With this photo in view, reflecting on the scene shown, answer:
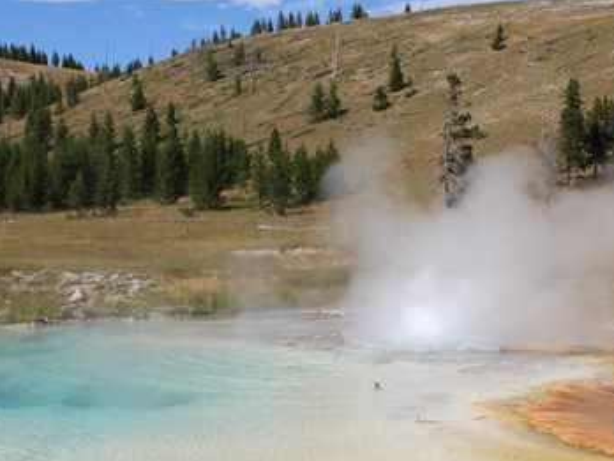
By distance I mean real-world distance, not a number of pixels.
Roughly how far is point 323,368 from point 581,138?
135ft

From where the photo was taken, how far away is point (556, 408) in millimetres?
17177

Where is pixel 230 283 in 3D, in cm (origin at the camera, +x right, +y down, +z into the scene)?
(-348, 240, 3842)

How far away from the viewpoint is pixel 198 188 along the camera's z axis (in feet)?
220

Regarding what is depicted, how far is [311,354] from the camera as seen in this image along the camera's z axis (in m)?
24.7

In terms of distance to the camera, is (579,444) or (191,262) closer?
(579,444)

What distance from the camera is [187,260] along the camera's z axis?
42.2m

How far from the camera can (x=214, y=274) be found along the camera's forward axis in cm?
3923

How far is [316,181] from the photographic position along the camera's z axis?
6769 cm

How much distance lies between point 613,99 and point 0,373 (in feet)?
198

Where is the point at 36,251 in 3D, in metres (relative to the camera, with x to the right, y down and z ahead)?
(-13.71, 1.07, 42.82)

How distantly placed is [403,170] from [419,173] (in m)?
2.18

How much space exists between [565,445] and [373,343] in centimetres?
1198

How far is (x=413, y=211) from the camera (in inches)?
1782

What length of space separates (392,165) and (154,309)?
131 feet

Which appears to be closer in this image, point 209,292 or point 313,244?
point 209,292

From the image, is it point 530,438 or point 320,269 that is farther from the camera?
point 320,269

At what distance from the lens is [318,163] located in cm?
6994

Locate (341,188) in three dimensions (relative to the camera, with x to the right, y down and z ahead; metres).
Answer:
(2.80, -3.46, 69.33)

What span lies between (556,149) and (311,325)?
1291 inches

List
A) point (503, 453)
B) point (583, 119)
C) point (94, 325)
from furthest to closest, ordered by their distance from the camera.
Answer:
1. point (583, 119)
2. point (94, 325)
3. point (503, 453)

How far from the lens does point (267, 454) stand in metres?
14.2

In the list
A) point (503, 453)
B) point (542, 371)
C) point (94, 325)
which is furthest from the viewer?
point (94, 325)
